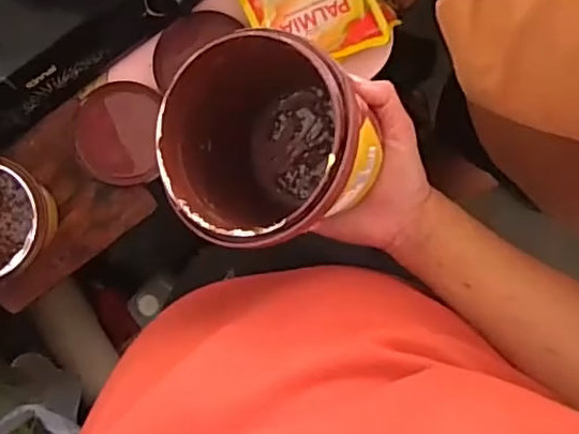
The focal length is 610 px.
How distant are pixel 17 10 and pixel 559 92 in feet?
1.748

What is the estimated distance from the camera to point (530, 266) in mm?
460

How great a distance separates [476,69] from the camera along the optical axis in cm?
43.6

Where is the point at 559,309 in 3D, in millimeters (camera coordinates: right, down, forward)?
(165, 57, 450)

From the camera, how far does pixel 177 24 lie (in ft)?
2.344

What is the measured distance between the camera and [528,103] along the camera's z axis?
0.408m

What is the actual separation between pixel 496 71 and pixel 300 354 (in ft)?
0.700

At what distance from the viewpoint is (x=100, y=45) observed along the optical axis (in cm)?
67.4

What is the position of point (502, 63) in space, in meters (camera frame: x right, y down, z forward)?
(0.124, -0.095, 0.408)

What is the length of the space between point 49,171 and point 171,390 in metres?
0.463

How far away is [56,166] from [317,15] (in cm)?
36.1

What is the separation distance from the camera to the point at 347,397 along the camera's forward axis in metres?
0.327

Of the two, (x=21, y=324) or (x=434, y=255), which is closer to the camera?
(x=434, y=255)

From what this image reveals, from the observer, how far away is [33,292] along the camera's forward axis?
716mm

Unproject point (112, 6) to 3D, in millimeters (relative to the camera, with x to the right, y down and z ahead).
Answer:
(-196, -234, 640)

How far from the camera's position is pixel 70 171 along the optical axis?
2.311ft

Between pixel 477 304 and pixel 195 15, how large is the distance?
1.495 ft

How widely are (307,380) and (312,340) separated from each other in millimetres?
33

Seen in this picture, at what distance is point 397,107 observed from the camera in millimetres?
466
